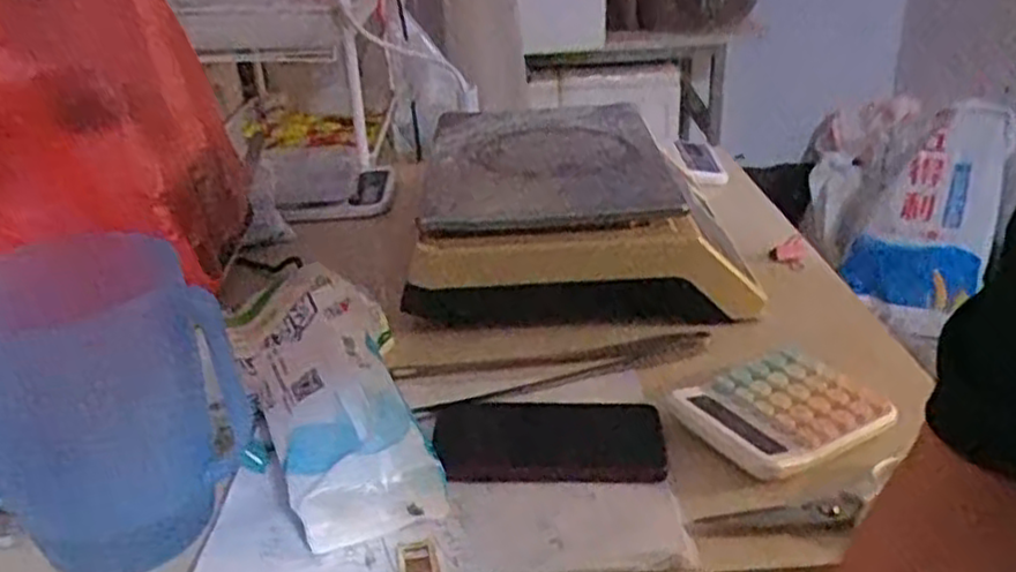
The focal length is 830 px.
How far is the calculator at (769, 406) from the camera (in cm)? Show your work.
Opposite edges: (668, 397), (898, 415)
Actual span ≈ 16.6 cm
Apparent span = √((898 - 668)² + (415 - 397)²) = 231 px
Depth = focal length × actual span / apparent span = 830 × 16.6 / 231 = 59.6 cm
